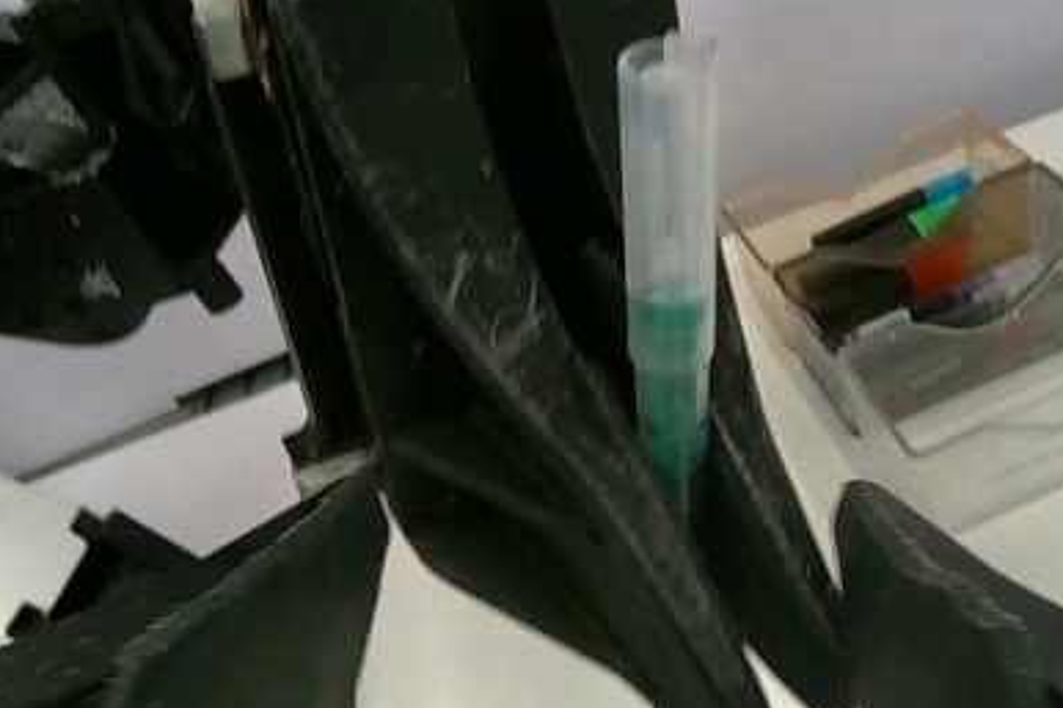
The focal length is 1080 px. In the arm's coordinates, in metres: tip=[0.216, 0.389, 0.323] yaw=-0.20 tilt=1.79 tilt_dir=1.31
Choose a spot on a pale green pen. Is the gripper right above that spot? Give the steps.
Pale green pen: at (667, 86)
Going straight down, the gripper lands at: (608, 505)
Gap right in the picture ≈ 0.023 m
Gap up in the picture ≈ 0.005 m
Picture right, in the arm's axes = (cos(yaw), sin(yaw)) = (cos(-0.20), sin(-0.20)) = (0.980, -0.199)
Picture up, in the arm's axes = (-sin(yaw), cos(yaw)) = (0.199, 0.980)
Move = gap right × picture right + gap up × picture up = 0.023 × (0.980, -0.199) + 0.005 × (0.199, 0.980) = (0.024, 0.000) m
Goal = tip + move = (0.216, 0.389) + (0.024, 0.000) = (0.240, 0.389) m
Distance to move = √(0.024² + 0.000²) = 0.024 m
Lined up (within 0.02 m)? 0.024 ≥ 0.02, so no
